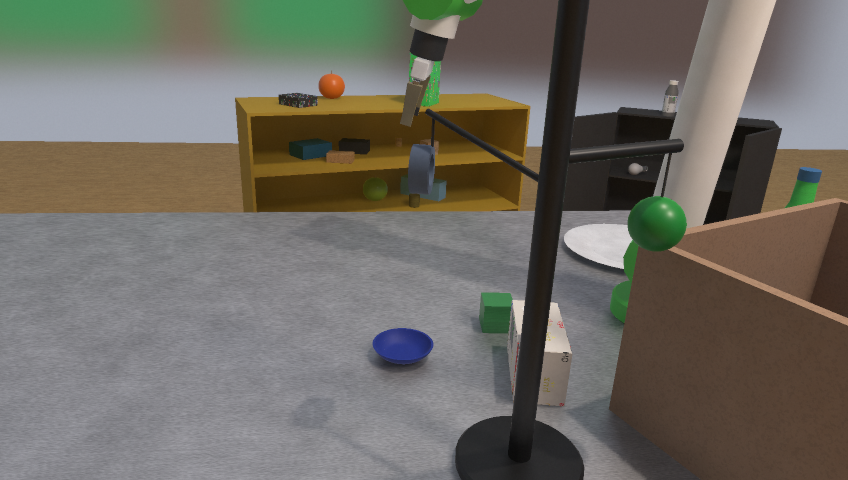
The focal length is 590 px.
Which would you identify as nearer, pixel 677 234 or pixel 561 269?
pixel 677 234

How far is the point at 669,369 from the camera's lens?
618mm

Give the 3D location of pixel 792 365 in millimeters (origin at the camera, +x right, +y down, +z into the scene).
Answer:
(314, 107, 502)

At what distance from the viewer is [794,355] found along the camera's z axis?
500 mm

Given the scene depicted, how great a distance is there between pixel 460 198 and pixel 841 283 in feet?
4.355

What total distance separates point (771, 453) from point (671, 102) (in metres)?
1.963

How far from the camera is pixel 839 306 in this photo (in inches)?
31.76

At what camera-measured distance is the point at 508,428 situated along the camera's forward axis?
2.115 ft

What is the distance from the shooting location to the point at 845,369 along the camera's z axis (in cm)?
46.6

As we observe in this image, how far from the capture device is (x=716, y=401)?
573 mm

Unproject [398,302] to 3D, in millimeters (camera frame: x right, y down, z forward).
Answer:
(-41, 100, 943)

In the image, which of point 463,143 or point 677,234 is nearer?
point 677,234

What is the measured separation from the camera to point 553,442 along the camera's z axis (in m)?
0.626

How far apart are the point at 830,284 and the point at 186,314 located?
0.920m

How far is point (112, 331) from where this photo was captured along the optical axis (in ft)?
2.716

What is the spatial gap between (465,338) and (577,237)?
1.566 feet

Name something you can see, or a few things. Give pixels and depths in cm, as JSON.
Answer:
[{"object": "ball", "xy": [657, 223], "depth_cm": 53.4}, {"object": "block", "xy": [495, 312], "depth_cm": 85.1}]

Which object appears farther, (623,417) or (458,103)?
(458,103)
